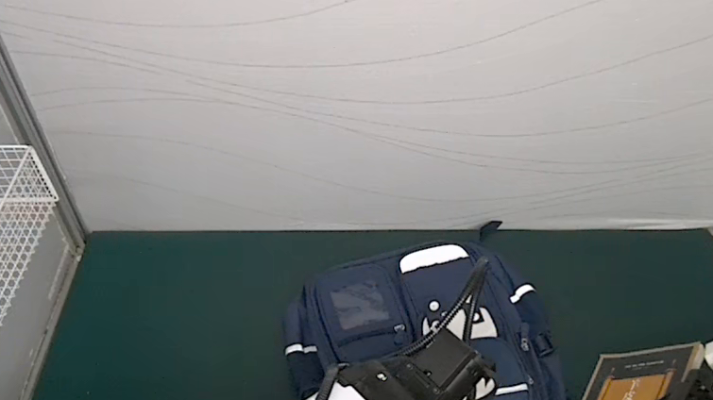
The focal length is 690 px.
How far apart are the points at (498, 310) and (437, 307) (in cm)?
9.6
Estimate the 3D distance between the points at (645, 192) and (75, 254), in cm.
103.0
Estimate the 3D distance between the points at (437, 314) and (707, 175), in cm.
54.9
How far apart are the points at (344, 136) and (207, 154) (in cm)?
22.8
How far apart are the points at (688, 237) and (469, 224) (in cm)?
41.0
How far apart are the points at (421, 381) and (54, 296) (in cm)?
81.1
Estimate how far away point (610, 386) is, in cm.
86.7
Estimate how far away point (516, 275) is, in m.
1.10
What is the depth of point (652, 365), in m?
0.84
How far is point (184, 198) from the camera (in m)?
1.23
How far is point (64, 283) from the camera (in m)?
1.23
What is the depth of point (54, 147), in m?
1.12
